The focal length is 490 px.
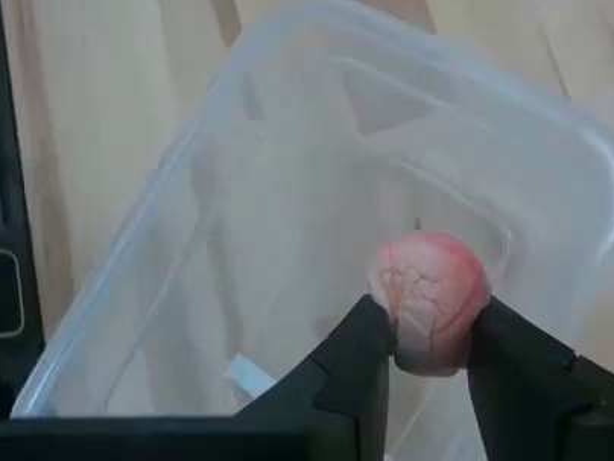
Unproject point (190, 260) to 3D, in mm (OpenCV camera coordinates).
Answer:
(-55, 15, 246)

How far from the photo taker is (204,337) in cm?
23.8

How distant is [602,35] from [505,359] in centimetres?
18.5

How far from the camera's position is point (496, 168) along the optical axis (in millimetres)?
200

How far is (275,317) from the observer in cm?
22.6

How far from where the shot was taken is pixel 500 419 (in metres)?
0.077

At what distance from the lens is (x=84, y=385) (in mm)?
254

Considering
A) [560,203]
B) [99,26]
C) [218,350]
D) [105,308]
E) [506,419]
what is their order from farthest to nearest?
[99,26]
[105,308]
[218,350]
[560,203]
[506,419]

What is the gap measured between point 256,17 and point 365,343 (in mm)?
220

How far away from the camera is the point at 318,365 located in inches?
2.83

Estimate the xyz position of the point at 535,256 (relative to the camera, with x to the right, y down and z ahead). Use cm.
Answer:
(9.3, 1.1, 18.9)

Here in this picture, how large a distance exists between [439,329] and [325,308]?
0.428ft

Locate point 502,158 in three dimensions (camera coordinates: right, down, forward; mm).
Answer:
(83, -30, 199)

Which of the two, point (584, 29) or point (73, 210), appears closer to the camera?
point (584, 29)

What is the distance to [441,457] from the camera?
0.632 ft

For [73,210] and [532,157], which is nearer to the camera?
[532,157]

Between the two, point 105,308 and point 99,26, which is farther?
point 99,26

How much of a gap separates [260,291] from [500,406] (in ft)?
0.532

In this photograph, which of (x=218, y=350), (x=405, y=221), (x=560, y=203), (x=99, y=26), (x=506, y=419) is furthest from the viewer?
(x=99, y=26)

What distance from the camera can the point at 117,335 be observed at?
0.254 metres

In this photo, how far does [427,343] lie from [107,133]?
0.780 ft

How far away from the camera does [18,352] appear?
0.258m

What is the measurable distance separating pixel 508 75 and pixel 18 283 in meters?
0.250
